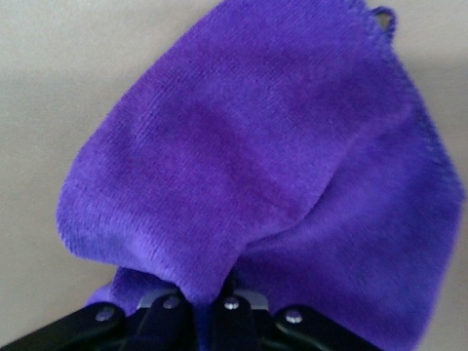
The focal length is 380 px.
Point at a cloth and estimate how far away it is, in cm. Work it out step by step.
Position in the image: (274, 166)
Opposite edges: (112, 110), (454, 169)
Span in pixels = sqrt((454 - 112)^2 + (169 - 110)^2) = 347 px
Actual span ≈ 13.7 cm
Distance = focal length * actual span / span in pixels = 380 * 13.7 / 347 = 15.0 cm
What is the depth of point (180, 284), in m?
0.126
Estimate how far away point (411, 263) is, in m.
0.162
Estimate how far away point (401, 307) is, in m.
0.165
